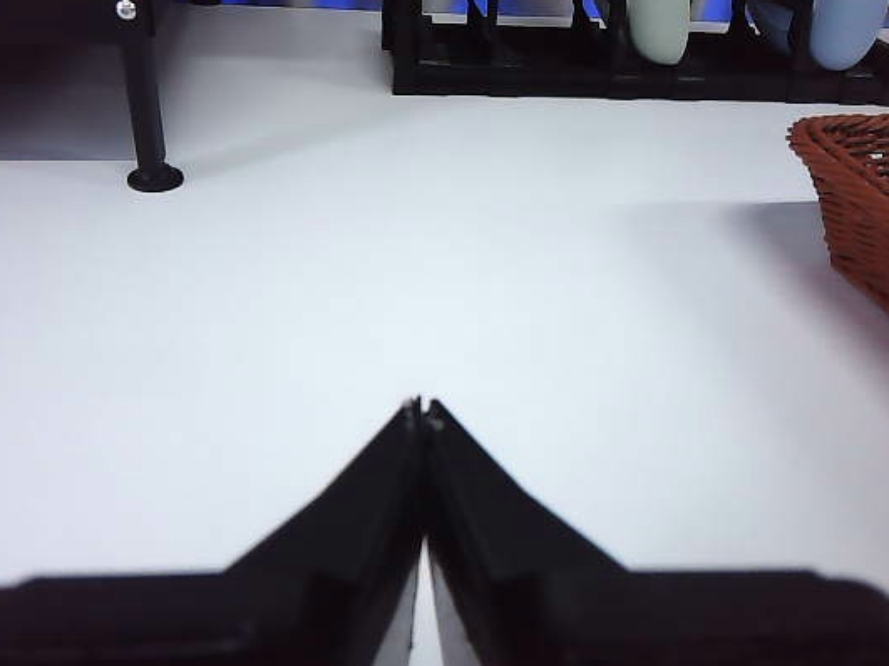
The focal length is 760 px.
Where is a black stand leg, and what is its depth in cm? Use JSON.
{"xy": [154, 178], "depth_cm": 39.6}
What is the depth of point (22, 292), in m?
0.318
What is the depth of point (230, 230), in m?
0.370
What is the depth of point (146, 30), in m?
0.353
